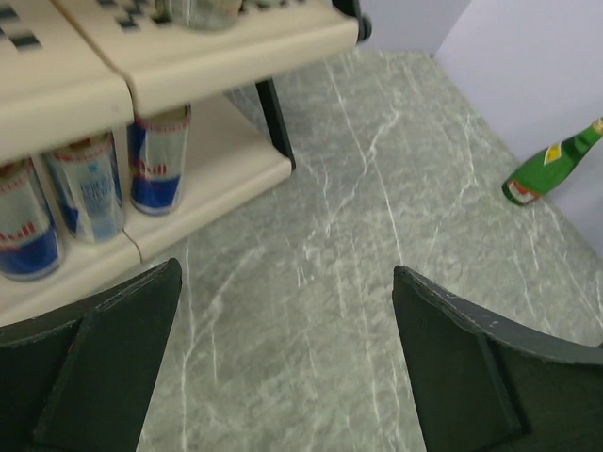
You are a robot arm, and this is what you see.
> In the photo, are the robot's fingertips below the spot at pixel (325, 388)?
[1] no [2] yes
[1] no
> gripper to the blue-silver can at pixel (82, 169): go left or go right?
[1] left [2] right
[1] left
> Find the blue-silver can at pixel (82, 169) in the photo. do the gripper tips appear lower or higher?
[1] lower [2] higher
[1] lower
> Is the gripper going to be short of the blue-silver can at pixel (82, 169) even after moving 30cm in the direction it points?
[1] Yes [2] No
[2] No
